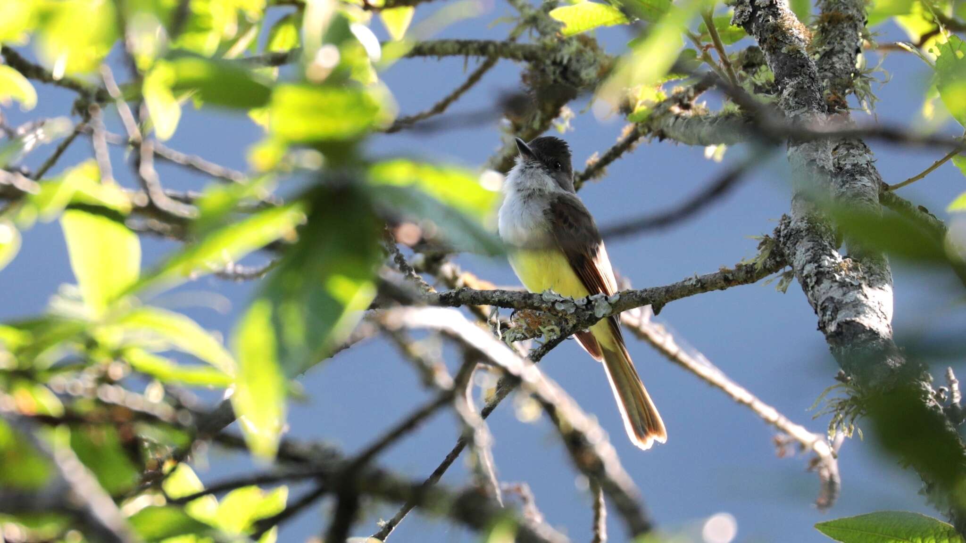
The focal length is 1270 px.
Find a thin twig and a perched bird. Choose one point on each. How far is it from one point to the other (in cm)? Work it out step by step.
Thin twig: pixel (743, 398), depth ≈ 60.4 cm
Perched bird: pixel (572, 267), depth ≈ 69.0 cm
Gap in the image plane ≈ 9.8 cm
Depth gap = 69.0 − 60.4 = 8.6 cm
Straight-line distance = √(gap in the image plane² + depth gap²) = √(9.8² + 8.6²) = 13.0 cm
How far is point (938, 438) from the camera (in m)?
0.29
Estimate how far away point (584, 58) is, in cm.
60.6
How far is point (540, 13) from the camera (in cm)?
64.2
